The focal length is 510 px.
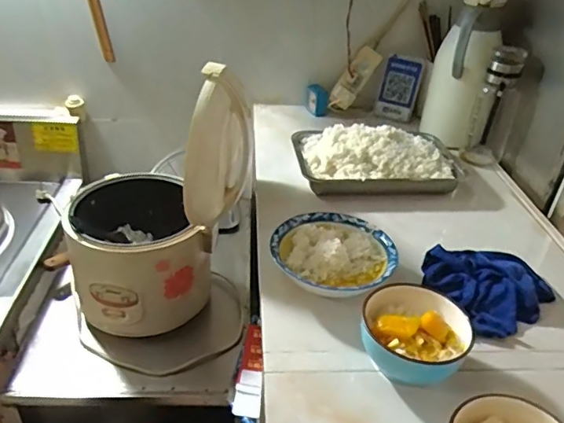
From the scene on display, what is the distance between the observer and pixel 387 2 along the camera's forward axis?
1.146 m

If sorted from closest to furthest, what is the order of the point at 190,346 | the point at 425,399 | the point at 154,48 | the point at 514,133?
1. the point at 425,399
2. the point at 190,346
3. the point at 514,133
4. the point at 154,48

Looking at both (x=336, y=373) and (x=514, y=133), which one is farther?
(x=514, y=133)

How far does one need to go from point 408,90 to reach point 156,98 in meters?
0.666

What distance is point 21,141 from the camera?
1112mm

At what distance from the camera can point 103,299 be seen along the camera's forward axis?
2.780ft

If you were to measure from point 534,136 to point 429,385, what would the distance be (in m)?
0.620

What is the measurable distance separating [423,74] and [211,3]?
504 mm

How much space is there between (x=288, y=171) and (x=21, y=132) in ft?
1.941

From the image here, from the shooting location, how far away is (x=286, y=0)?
3.814 feet

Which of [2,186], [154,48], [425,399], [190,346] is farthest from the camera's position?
[154,48]

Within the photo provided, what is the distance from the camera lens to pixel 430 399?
57.0 centimetres

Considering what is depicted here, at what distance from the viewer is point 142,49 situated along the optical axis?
1.248 meters

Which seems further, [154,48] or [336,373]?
[154,48]

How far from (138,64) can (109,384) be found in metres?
0.792

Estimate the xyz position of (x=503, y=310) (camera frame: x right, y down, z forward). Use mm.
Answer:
(294, 132, 670)

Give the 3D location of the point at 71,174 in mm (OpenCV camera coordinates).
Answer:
(-489, -87, 1172)

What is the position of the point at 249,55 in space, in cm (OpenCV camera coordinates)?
(-8.3, -39.7, 128.6)

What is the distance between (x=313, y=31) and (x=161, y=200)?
572 millimetres

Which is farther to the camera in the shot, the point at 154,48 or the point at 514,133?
the point at 154,48

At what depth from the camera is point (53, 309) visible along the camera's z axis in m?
0.957

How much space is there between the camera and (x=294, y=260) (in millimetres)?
694

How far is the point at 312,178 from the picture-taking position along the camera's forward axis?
2.873 ft
